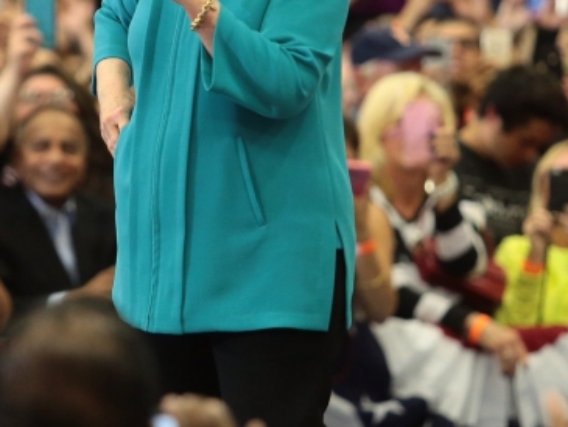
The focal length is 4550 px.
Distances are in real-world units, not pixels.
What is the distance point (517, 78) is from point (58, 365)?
10.2 meters

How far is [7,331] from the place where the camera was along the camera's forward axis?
12.3 m

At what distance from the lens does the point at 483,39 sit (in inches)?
687

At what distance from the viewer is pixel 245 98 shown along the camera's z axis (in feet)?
25.5

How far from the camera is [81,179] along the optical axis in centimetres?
1355

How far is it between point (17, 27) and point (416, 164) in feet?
5.04

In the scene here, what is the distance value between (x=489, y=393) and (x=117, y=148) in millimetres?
4620

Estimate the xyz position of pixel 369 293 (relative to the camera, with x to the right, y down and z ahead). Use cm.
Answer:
(24, 22, 1257)

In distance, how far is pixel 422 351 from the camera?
500 inches

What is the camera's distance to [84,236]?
13.2 meters

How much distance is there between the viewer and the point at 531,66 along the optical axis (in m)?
15.4

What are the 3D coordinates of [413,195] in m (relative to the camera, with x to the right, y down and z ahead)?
(0.39, -0.05, 13.73)

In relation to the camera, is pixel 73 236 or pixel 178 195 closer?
pixel 178 195

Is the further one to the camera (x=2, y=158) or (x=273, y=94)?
(x=2, y=158)

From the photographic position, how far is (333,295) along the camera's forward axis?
8243 millimetres

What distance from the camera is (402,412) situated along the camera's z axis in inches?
497

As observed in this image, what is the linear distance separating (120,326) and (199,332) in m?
3.03

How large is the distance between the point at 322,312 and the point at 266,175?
0.26 meters

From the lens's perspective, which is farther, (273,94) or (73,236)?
(73,236)

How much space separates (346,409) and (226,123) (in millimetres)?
4614

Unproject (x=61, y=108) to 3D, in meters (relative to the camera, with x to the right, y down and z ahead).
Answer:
(-0.66, -0.31, 13.42)
